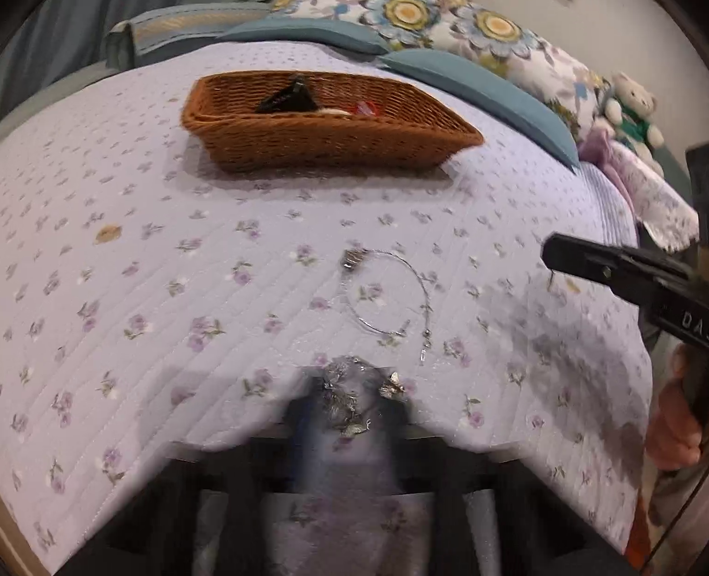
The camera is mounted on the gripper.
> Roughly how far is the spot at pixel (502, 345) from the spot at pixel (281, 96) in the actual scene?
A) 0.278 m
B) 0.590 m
A)
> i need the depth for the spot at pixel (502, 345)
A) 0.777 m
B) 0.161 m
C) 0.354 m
B)
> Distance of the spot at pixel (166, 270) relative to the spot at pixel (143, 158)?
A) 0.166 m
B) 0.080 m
A)
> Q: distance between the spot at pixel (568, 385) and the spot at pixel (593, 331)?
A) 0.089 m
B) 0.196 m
A)
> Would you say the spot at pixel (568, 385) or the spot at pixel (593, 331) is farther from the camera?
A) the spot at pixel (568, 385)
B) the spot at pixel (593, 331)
B)
